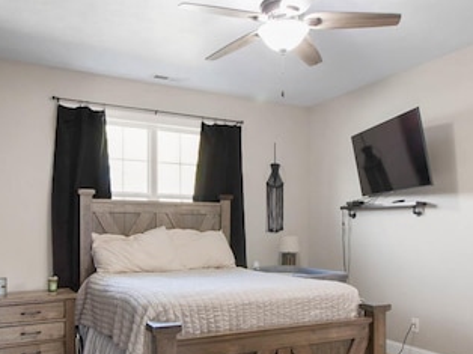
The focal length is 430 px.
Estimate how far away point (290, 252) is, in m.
5.05
